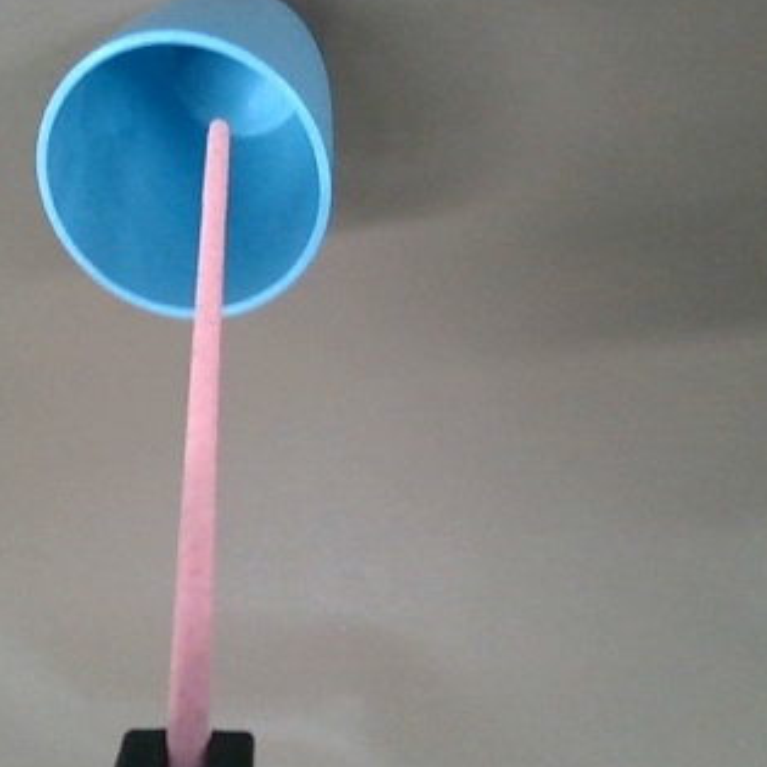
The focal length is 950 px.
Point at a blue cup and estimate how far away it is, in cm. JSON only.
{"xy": [230, 52], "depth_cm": 22.1}
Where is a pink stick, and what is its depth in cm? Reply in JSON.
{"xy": [196, 519], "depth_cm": 17.2}
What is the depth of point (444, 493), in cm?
43.2
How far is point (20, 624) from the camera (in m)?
0.53
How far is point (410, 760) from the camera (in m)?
0.57
